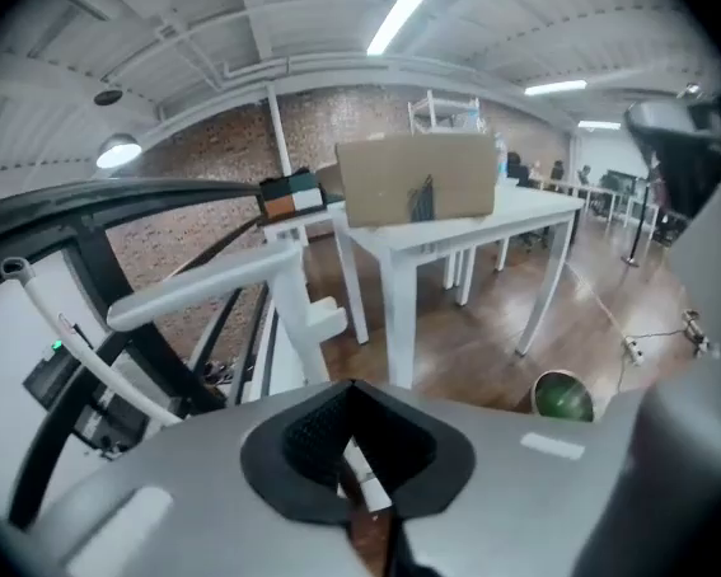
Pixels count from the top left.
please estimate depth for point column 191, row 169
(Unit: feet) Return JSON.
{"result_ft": 6.0}

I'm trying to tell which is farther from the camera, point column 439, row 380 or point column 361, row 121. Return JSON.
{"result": "point column 361, row 121"}

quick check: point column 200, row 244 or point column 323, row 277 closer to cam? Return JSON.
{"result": "point column 323, row 277"}

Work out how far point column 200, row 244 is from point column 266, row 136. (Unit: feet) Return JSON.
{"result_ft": 6.0}

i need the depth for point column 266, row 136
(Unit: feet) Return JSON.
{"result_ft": 6.7}

